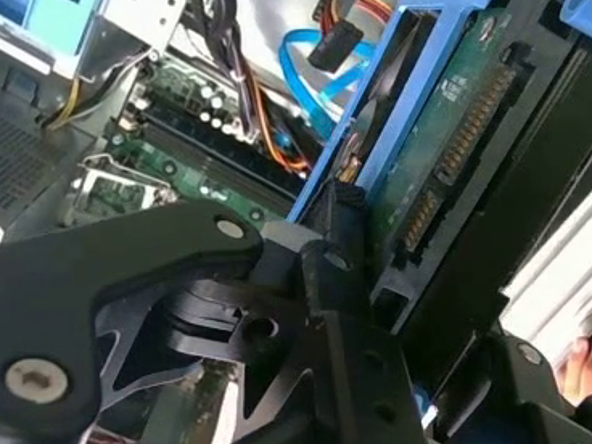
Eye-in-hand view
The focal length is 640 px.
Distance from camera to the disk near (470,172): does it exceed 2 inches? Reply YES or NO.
YES
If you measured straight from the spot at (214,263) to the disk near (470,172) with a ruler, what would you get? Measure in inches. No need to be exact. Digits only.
2
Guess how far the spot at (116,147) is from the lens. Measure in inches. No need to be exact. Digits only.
20
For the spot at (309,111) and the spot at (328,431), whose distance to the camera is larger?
spot at (309,111)
